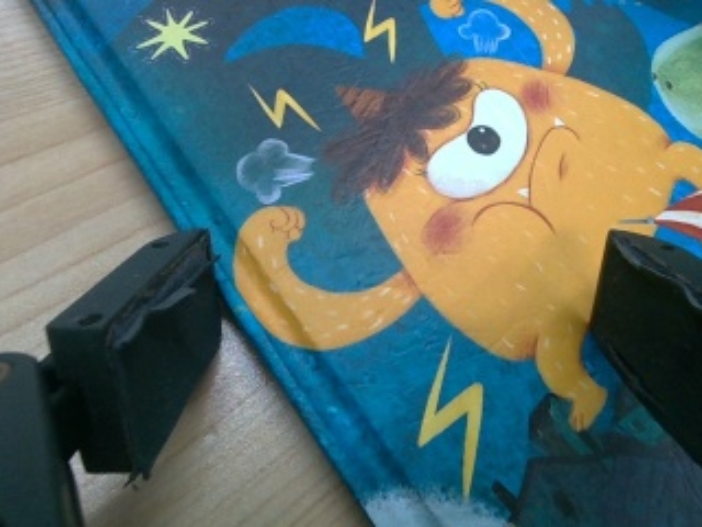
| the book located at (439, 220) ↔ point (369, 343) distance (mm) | 31 |
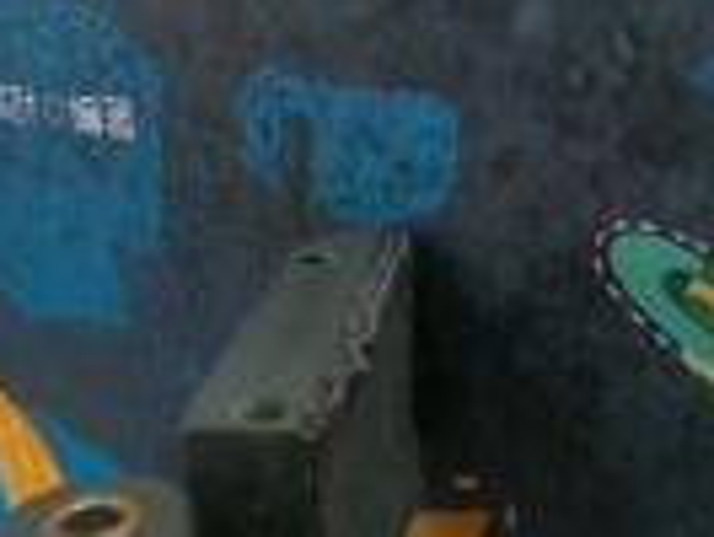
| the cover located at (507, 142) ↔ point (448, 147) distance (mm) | 6 |
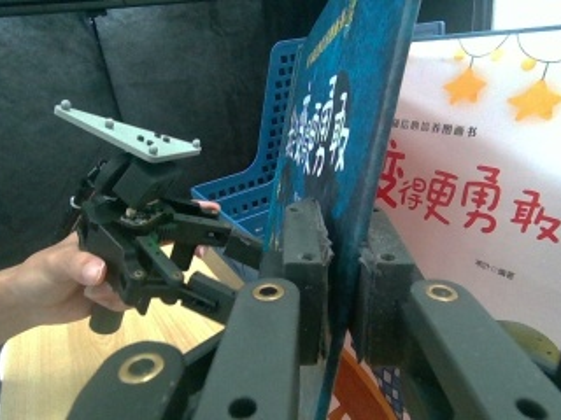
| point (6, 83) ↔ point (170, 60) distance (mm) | 437 |
